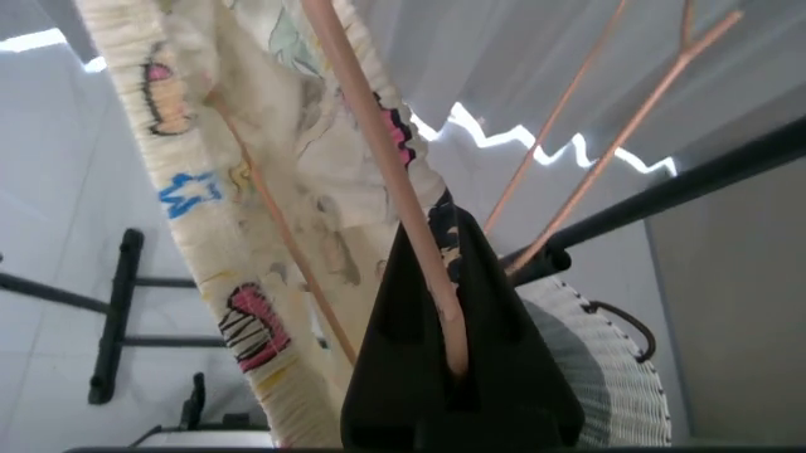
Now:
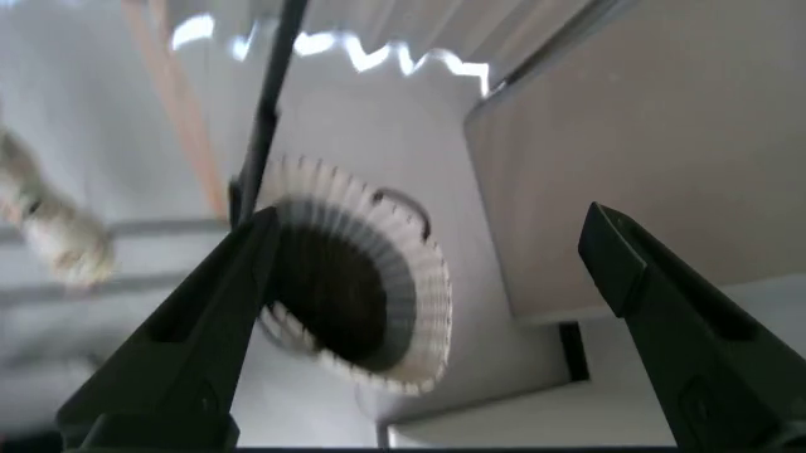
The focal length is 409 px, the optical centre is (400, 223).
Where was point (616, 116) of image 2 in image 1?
out of view
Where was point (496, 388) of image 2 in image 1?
out of view
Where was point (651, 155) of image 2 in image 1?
out of view
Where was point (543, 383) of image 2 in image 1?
out of view
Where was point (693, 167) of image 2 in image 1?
out of view
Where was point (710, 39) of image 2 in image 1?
out of view
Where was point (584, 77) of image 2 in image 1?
out of view
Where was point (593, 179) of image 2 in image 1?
out of view
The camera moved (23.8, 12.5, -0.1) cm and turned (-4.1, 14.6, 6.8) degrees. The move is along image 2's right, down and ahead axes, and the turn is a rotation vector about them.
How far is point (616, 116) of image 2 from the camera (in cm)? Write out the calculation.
Match in image 1: out of view, so can't triangulate
Estimated depth ≈ 110.2 cm
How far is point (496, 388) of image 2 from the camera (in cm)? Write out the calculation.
Match in image 1: out of view, so can't triangulate
Estimated depth ≈ 140.7 cm
